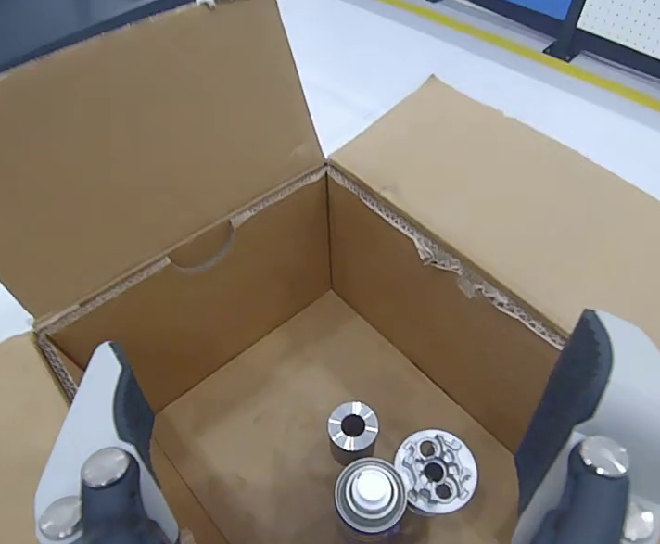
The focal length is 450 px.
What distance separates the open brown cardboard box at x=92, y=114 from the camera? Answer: About 24.5 cm.
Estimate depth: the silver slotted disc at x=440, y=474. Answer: Somewhere near 29.6 cm.
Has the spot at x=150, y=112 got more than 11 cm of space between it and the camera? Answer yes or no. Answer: yes
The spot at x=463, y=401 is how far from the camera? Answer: Roughly 37.5 cm from the viewpoint.
